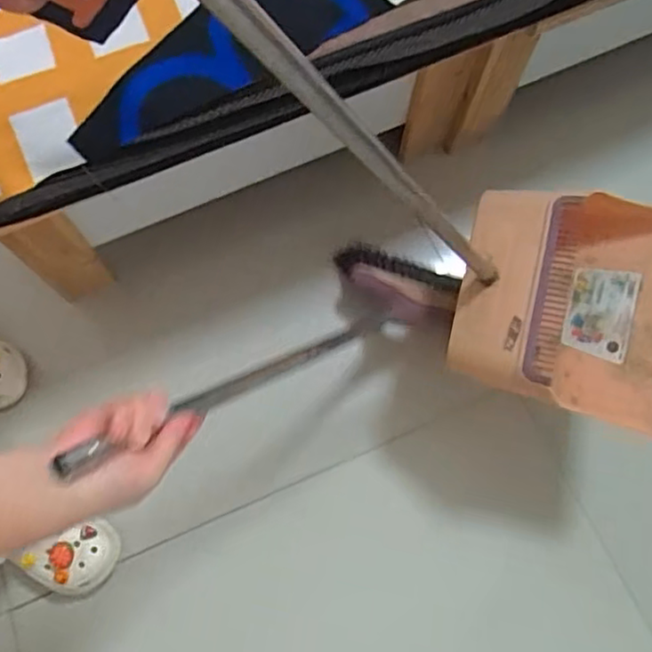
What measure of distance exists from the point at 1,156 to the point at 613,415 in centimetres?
73.2

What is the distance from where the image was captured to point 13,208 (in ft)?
2.06

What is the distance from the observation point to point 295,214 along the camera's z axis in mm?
1114

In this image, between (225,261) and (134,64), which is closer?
(134,64)

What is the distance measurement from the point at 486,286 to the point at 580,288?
0.14 meters

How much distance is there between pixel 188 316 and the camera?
119.5 centimetres

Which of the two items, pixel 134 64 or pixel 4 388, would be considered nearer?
pixel 134 64

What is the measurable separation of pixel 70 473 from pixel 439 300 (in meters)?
0.65

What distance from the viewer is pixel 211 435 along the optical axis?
1003 mm

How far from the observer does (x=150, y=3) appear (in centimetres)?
61.8

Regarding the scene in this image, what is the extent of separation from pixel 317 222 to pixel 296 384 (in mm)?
290

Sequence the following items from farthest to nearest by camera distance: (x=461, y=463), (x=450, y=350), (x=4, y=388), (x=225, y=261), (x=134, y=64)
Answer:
(x=225, y=261) > (x=461, y=463) > (x=4, y=388) > (x=450, y=350) > (x=134, y=64)

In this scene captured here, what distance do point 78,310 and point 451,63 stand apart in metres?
0.79

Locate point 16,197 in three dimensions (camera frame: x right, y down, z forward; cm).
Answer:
(-31.5, -13.1, 60.6)

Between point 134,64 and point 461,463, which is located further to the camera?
point 461,463

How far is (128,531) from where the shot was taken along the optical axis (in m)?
0.98

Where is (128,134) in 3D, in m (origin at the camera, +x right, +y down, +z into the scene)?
(-0.202, -0.195, 0.609)

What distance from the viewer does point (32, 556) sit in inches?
34.71

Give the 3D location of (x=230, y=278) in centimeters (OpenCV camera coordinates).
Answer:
(-18.4, -9.5, 118.1)

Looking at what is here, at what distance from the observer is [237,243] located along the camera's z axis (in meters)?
1.16

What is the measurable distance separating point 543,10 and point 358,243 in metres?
0.47

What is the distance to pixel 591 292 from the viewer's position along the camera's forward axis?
0.84 metres

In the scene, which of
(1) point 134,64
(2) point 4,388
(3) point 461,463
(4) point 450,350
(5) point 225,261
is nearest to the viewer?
(1) point 134,64
